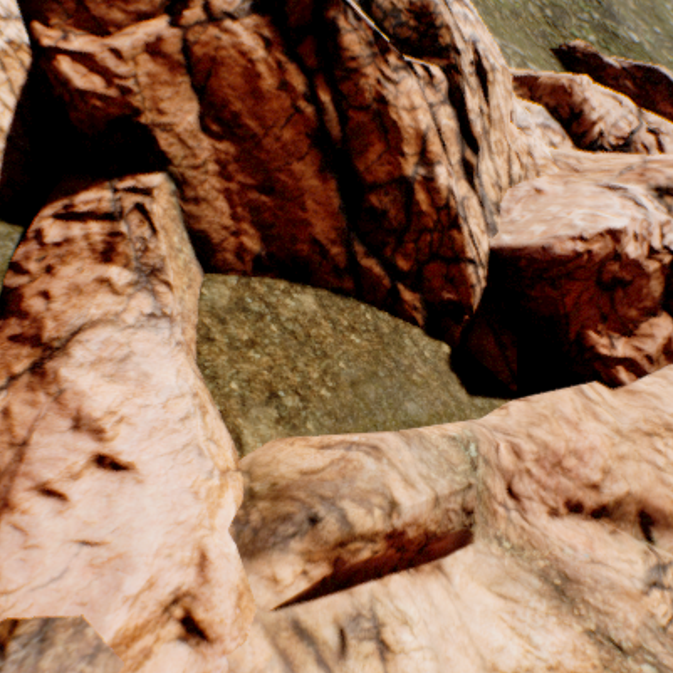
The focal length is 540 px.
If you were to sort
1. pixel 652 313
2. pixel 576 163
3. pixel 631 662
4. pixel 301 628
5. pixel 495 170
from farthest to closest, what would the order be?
pixel 576 163, pixel 495 170, pixel 652 313, pixel 631 662, pixel 301 628

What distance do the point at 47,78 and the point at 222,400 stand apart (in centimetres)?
969

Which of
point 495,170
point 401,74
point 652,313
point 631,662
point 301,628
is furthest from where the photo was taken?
point 495,170

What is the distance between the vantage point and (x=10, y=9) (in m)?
15.4

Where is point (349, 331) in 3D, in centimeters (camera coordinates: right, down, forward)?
(48, -12, 1601)

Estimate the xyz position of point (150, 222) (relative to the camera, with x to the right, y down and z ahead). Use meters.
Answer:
(-4.51, -2.80, 14.27)

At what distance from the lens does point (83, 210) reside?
14.6 m

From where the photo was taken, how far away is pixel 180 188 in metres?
15.4

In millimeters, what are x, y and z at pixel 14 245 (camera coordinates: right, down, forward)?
(-7747, -2170, 14488)

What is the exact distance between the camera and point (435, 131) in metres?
17.3

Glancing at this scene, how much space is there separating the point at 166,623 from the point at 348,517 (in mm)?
3482

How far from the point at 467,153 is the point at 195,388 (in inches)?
474

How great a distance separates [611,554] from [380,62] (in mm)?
15486

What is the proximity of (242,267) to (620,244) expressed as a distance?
12096 mm

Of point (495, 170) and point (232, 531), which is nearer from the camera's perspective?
point (232, 531)

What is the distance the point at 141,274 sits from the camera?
13644 millimetres

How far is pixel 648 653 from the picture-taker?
34.7ft

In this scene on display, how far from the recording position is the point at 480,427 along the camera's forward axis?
49.9 feet

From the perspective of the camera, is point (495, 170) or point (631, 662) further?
point (495, 170)

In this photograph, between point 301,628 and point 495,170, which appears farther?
point 495,170

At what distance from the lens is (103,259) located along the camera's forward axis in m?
13.6

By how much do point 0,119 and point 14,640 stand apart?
12.2m

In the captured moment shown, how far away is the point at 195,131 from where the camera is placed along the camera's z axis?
15480 mm
